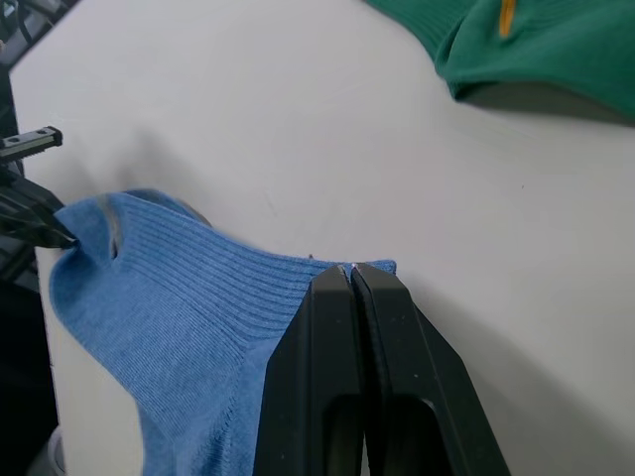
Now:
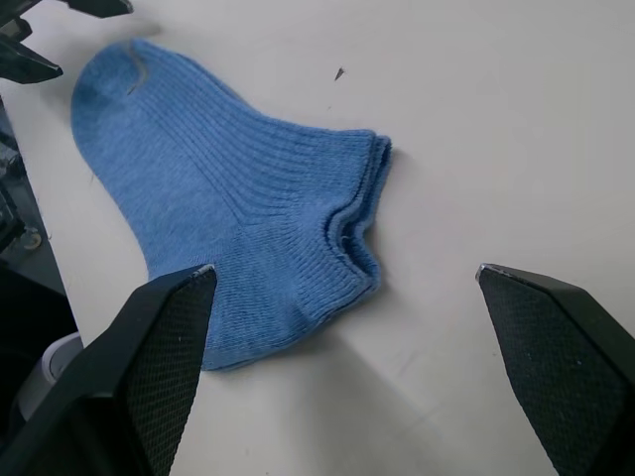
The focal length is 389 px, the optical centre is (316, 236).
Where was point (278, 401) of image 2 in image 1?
out of view
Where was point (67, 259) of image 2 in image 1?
[84, 391]
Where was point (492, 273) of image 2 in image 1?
on the gripper
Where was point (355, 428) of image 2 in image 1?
out of view
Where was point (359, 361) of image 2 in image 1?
out of view
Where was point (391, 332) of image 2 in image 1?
out of view
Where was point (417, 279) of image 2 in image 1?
out of view
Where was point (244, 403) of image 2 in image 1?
out of view
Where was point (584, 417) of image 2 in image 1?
on the gripper
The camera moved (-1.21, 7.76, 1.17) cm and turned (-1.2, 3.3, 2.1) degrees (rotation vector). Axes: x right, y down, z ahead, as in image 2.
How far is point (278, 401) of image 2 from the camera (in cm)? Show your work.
Match in image 1: out of view, so can't triangulate
Depth: about 12.4 cm
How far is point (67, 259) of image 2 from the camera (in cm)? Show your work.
Match in image 1: (84, 391)
Lens distortion: small
Without the rotation = (84, 391) rotated by (1.2, -3.3, -2.1) degrees = (61, 396)
Disparity in y = 396 - 259 = 137 px
Pixels from centre = 396 - 236 = 160 px
Depth = (focal length * move down - pixels from centre * move ahead) / disparity = (389 * 7.76 - 160 * 1.17) / 137 = (3018.64 - 187.2) / 137 = 2831.44 / 137 = 20.7 cm
